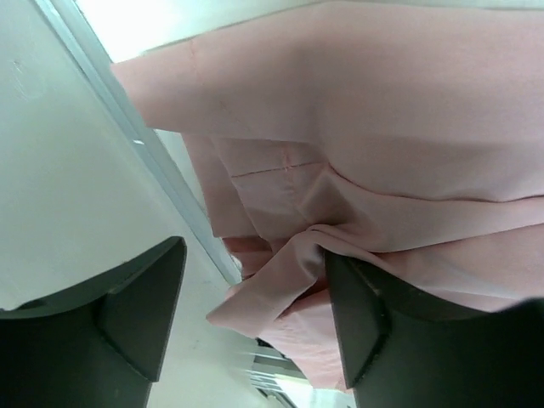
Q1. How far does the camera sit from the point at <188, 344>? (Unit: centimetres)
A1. 27

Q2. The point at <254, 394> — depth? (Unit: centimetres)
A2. 41

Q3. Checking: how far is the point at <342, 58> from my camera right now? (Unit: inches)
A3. 3

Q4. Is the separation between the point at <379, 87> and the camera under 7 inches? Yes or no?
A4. Yes

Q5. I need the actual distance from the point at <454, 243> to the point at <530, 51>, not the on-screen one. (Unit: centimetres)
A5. 6

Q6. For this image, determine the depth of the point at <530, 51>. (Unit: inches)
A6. 3

